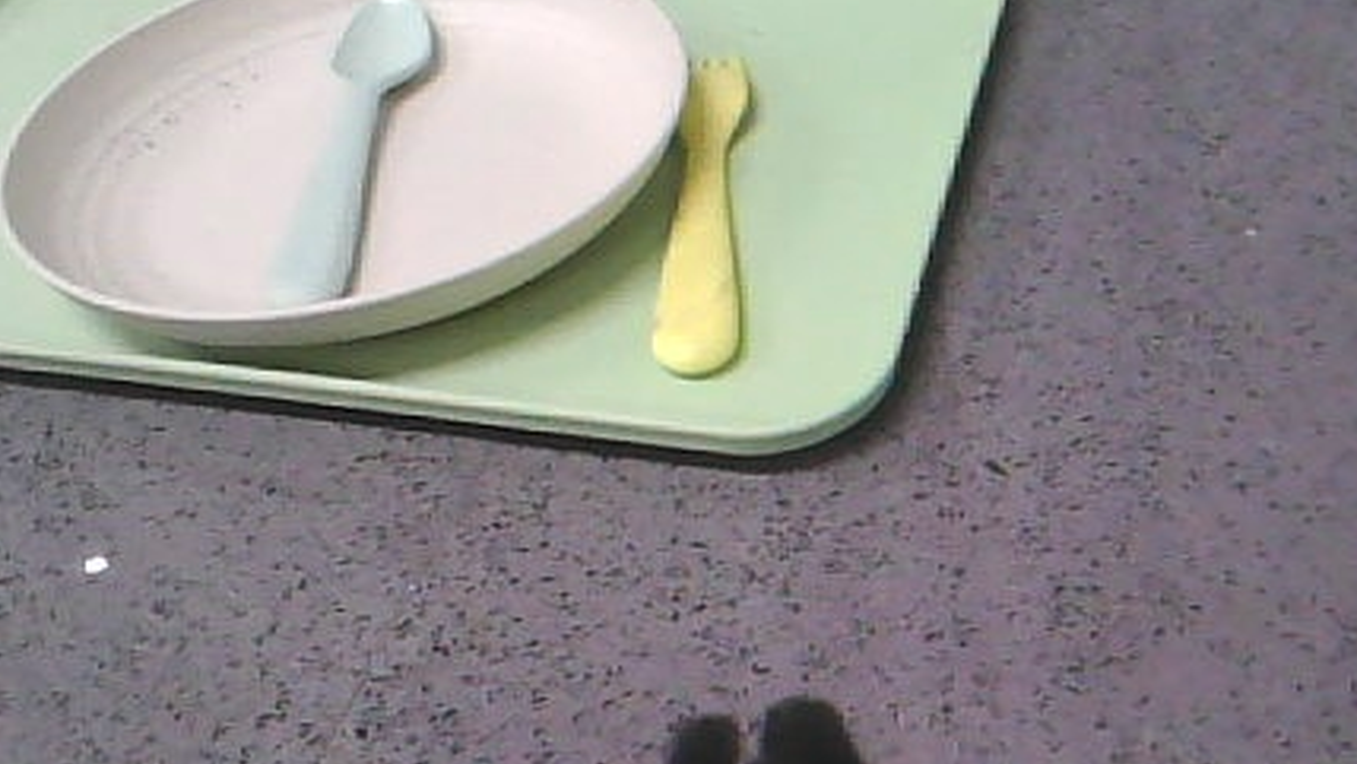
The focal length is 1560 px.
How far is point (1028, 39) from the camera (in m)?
0.51
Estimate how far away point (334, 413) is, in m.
0.40
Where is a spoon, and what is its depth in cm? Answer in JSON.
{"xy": [388, 42], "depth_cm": 51.3}
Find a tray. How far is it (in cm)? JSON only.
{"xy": [860, 17], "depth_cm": 52.1}
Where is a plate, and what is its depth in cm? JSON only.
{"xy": [156, 175], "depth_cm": 47.5}
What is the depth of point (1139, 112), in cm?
46.7
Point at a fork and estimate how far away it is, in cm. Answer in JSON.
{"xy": [699, 318], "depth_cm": 40.0}
